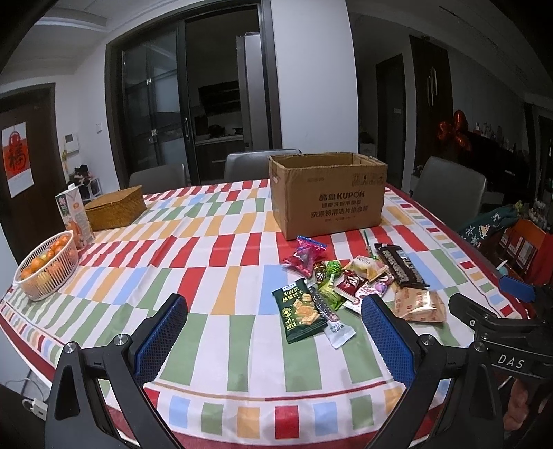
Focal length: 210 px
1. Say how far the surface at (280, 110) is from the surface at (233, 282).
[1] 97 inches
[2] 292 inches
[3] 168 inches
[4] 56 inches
4
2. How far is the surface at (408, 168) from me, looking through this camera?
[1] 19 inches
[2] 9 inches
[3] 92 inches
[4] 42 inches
3
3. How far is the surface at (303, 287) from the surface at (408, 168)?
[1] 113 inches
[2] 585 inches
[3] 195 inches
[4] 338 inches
1
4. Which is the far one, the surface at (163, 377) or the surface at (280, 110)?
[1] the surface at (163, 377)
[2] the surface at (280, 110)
2
